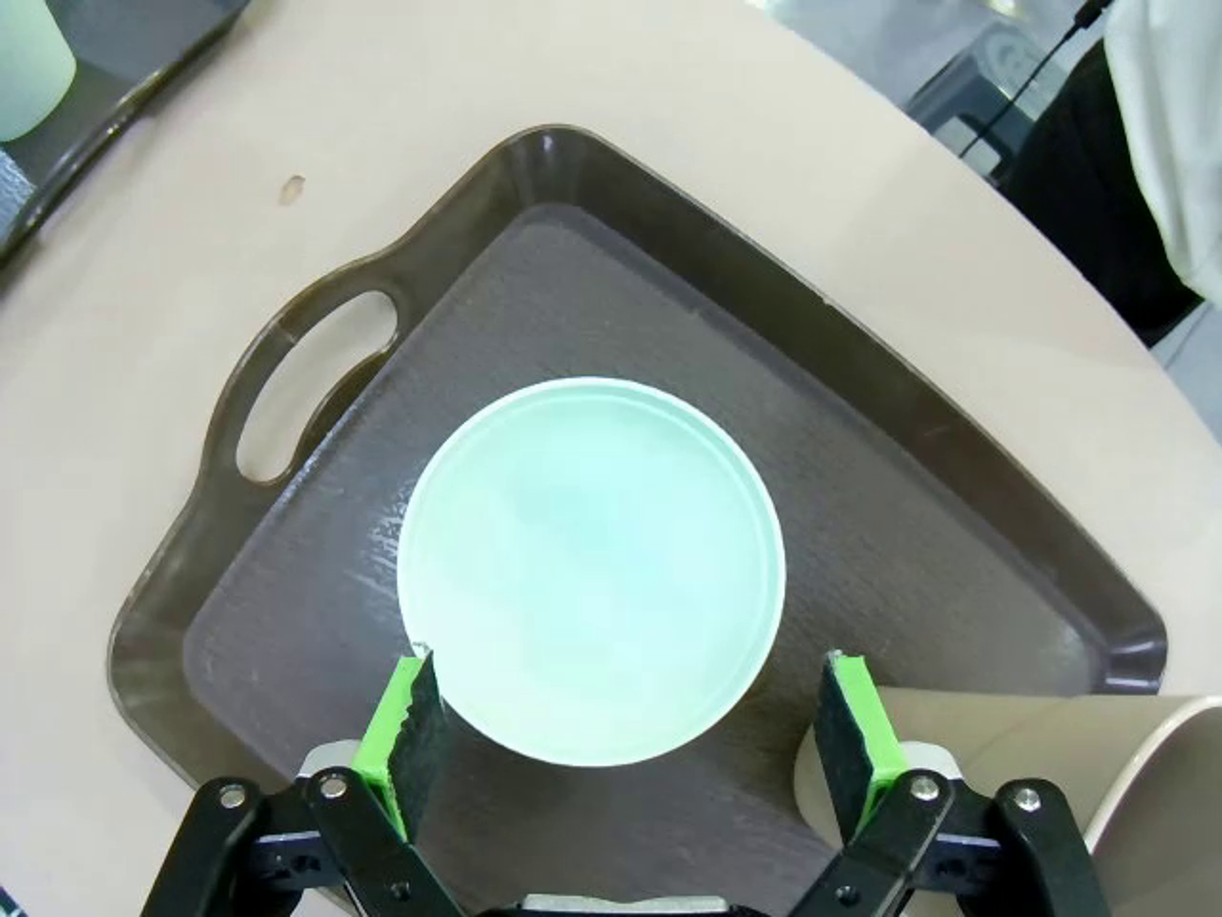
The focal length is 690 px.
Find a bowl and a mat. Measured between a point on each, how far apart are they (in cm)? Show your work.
Bowl: at (594, 570), depth: about 21.5 cm
Mat: at (917, 516), depth: about 26.4 cm
Offset in the image plane: about 12.9 cm
Depth offset = 26.4 - 21.5 = 4.9 cm
Straight-line distance = sqrt(offset in the image plane^2 + depth offset^2) = sqrt(12.9^2 + 4.9^2) = 13.8 cm
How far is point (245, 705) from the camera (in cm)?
22.0
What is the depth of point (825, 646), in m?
0.252
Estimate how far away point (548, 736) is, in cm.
18.8
